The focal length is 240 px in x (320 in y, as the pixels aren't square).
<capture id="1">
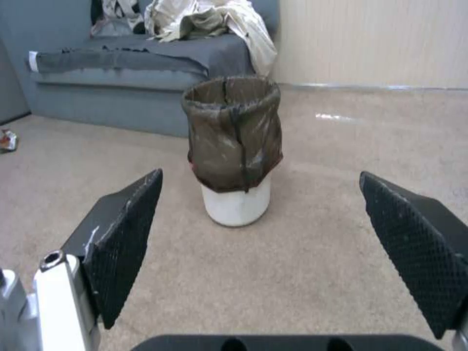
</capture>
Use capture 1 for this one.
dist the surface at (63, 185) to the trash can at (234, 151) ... 71.8 centimetres
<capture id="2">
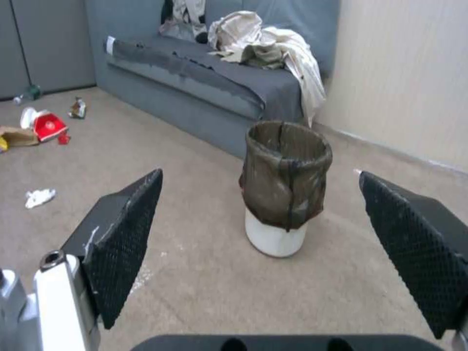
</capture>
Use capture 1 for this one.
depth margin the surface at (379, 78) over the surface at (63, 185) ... 47.2 centimetres
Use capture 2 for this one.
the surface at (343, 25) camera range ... 141.4 centimetres
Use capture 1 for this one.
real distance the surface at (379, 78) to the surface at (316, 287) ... 122.8 centimetres
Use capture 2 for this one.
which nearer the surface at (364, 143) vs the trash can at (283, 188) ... the trash can at (283, 188)
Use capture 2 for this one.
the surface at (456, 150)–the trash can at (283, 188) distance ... 126.9 centimetres
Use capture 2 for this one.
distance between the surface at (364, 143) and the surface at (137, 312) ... 142.1 centimetres
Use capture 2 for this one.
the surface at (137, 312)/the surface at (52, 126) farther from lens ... the surface at (52, 126)
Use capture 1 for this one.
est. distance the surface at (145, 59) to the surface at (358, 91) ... 112.1 centimetres
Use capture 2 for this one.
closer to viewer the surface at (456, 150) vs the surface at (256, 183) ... the surface at (256, 183)
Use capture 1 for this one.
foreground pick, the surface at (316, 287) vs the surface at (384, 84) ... the surface at (316, 287)
